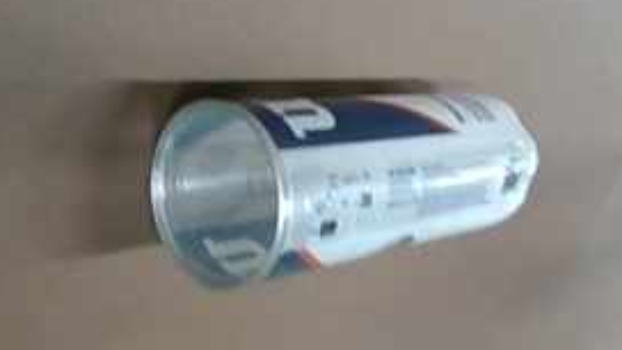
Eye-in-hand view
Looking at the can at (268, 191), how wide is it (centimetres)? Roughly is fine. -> 7 centimetres.
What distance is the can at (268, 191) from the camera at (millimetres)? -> 338 millimetres.
